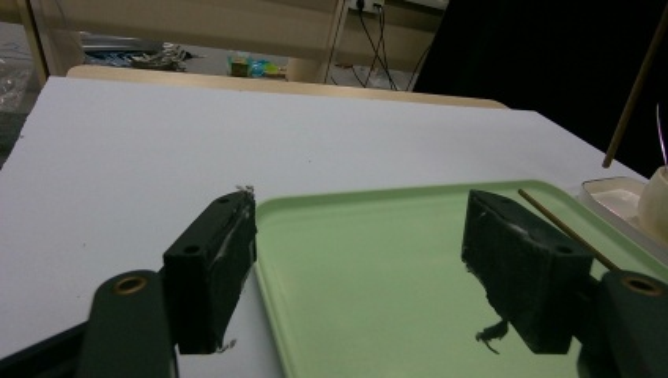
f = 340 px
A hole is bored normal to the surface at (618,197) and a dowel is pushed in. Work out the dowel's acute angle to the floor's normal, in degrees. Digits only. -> 3
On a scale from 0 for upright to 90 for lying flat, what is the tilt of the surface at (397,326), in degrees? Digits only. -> 90
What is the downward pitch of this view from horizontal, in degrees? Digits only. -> 36
